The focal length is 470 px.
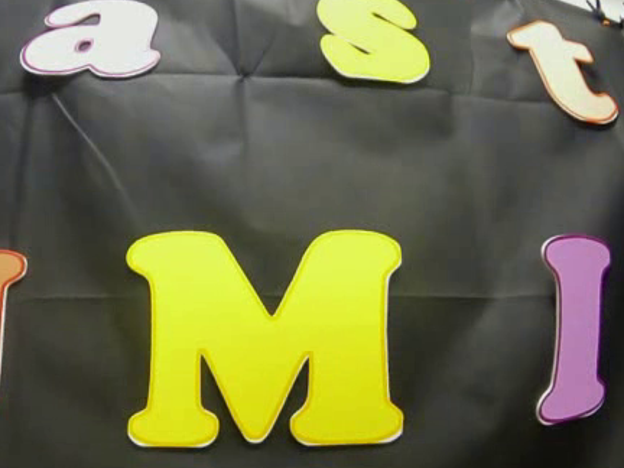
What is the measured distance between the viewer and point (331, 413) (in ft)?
1.60

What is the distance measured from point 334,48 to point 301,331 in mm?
479

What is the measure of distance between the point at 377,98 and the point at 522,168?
251mm

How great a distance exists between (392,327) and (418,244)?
127 mm

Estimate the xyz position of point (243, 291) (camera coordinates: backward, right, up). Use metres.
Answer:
(-0.507, -0.076, -0.072)

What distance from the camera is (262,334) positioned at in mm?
496

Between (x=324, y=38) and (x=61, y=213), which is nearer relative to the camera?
(x=61, y=213)

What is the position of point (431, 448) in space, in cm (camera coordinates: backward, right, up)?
(-50.7, 16.5, -28.2)

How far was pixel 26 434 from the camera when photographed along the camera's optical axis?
1.250 feet

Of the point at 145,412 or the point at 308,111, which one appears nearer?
the point at 145,412

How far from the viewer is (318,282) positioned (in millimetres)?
536

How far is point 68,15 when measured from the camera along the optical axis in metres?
0.57

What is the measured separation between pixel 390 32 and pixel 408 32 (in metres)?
0.04

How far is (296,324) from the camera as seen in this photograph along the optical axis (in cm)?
51.2

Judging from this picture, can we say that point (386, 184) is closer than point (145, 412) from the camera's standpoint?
No

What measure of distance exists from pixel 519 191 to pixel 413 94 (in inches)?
8.69

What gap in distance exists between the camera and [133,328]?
460mm

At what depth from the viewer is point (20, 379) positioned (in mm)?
401

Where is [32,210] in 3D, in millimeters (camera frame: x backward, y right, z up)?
(-471, -317, 47)

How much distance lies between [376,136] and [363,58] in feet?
0.53

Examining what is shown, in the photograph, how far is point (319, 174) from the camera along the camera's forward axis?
58.7cm
